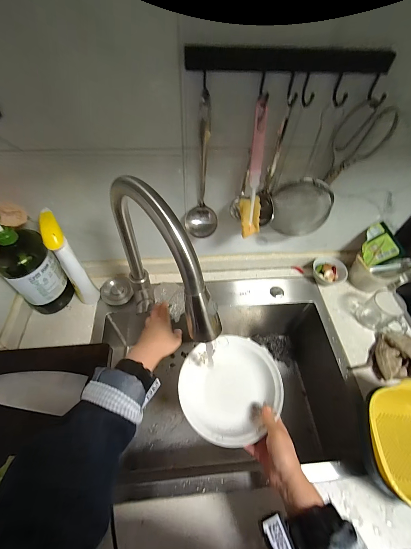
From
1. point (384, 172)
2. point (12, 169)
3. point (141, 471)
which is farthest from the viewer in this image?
point (141, 471)

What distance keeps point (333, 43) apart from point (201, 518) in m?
0.743

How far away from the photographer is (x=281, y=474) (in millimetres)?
372

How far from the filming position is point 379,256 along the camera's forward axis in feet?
2.242

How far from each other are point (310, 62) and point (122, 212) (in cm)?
35.5

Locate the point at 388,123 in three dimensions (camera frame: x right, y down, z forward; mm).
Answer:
(297, -244, 414)

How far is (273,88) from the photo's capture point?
0.383 meters

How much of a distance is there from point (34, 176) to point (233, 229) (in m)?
0.437

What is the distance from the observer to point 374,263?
2.296 ft

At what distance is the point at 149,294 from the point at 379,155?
22.80 inches

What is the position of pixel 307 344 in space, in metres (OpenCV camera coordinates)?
(0.280, 0.194, 0.704)

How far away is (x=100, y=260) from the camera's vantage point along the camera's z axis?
2.136 feet

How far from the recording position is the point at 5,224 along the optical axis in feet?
1.505

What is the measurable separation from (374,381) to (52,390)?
65.7cm

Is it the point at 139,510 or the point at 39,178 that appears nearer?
the point at 139,510

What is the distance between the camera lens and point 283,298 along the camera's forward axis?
682 millimetres

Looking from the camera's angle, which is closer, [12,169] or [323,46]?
[323,46]

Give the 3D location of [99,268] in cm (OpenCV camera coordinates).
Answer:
(-27.5, -1.6, 66.0)

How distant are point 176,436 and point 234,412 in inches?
9.50

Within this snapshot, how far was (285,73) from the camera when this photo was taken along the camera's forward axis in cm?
37.3

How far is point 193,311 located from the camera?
1.173 feet

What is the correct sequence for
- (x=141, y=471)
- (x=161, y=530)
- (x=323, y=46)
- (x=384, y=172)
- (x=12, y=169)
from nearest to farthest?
(x=323, y=46) < (x=161, y=530) < (x=12, y=169) < (x=384, y=172) < (x=141, y=471)

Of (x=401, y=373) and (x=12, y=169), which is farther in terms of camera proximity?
(x=401, y=373)
